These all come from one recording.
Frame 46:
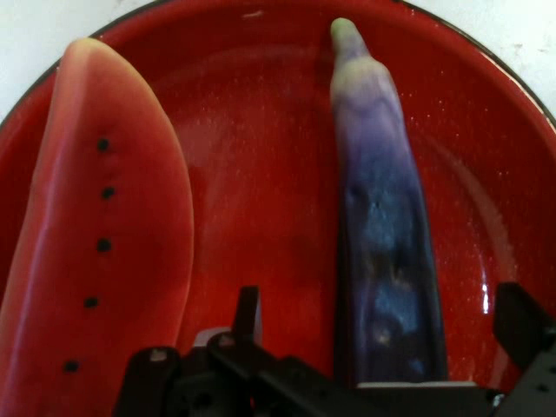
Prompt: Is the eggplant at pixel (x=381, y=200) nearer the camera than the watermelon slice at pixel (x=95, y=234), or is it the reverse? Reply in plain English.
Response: Of the watermelon slice at pixel (x=95, y=234) and the eggplant at pixel (x=381, y=200), the one nearer the lens is the watermelon slice.

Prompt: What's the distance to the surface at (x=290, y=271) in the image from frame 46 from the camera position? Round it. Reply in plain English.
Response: As far as I can tell, the surface at (x=290, y=271) in the image from frame 46 is 0.22 m from the camera.

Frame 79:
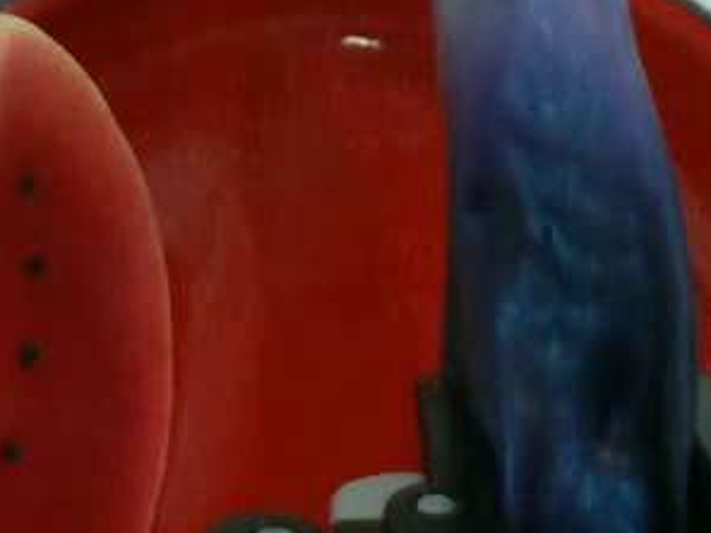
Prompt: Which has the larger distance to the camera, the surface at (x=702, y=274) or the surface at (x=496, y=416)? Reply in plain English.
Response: Ranking the surface at (x=702, y=274) and the surface at (x=496, y=416) by depth, the farther comes out as the surface at (x=702, y=274).

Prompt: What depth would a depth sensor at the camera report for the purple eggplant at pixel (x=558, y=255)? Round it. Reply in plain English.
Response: As far as I can tell, the purple eggplant at pixel (x=558, y=255) is 0.15 m from the camera.

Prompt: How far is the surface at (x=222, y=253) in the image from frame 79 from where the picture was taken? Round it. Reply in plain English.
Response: The photo places the surface at (x=222, y=253) in the image from frame 79 at a depth of 0.33 m.

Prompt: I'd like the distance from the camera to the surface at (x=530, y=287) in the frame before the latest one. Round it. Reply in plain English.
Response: In camera coordinates, the surface at (x=530, y=287) in the frame before the latest one has a depth of 0.21 m.

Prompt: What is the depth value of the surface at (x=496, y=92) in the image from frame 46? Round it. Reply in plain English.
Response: As far as I can tell, the surface at (x=496, y=92) in the image from frame 46 is 0.20 m from the camera.

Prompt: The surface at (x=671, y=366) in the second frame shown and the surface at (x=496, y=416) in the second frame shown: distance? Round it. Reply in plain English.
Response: Going straight from the surface at (x=671, y=366) in the second frame shown to the surface at (x=496, y=416) in the second frame shown covers 0.02 m.

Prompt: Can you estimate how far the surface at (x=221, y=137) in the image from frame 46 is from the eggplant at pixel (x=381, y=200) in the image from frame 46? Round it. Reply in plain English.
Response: The direct distance between the eggplant at pixel (x=381, y=200) in the image from frame 46 and the surface at (x=221, y=137) in the image from frame 46 works out to 0.08 m.

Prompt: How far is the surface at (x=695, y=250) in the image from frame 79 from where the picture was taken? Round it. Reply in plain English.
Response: Along the camera's viewing axis, the surface at (x=695, y=250) in the image from frame 79 is 0.32 m out.

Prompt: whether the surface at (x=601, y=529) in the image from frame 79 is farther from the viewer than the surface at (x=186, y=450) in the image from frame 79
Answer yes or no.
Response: No

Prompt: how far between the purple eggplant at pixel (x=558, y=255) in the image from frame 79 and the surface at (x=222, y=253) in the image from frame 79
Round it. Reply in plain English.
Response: The surface at (x=222, y=253) in the image from frame 79 lies at a distance from the purple eggplant at pixel (x=558, y=255) in the image from frame 79 of about 0.19 m.

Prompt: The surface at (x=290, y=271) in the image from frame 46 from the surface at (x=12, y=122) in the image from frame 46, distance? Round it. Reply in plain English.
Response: The actual distance between the surface at (x=290, y=271) in the image from frame 46 and the surface at (x=12, y=122) in the image from frame 46 is close to 0.12 m.

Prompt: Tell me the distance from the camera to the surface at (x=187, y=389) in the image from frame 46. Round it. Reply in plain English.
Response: Measured from the camera, the surface at (x=187, y=389) in the image from frame 46 is 0.12 m away.

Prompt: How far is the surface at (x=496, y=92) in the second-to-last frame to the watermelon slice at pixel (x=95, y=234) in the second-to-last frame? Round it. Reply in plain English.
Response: Straight-line distance, the surface at (x=496, y=92) in the second-to-last frame to the watermelon slice at pixel (x=95, y=234) in the second-to-last frame: 0.15 m.

